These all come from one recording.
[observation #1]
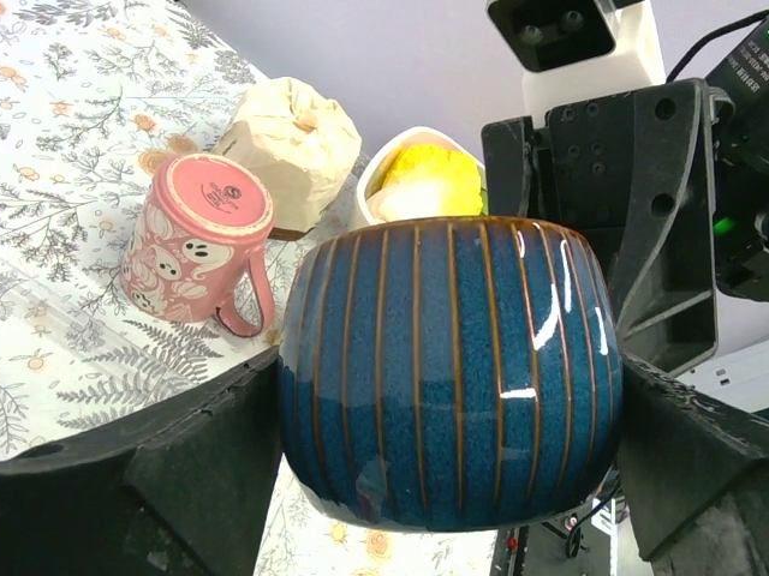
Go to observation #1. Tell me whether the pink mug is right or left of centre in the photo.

left

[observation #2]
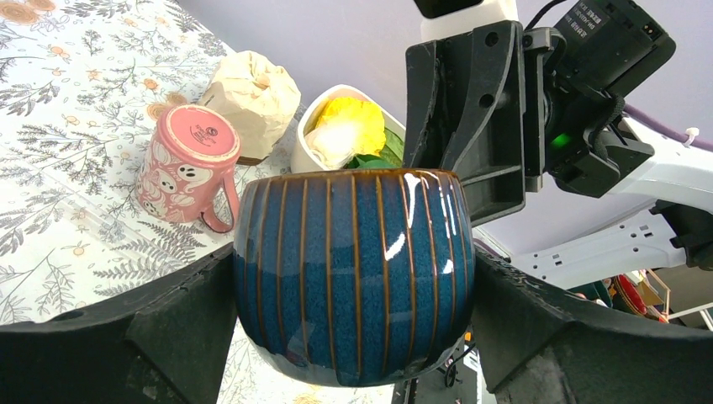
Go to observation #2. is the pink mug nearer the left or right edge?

left

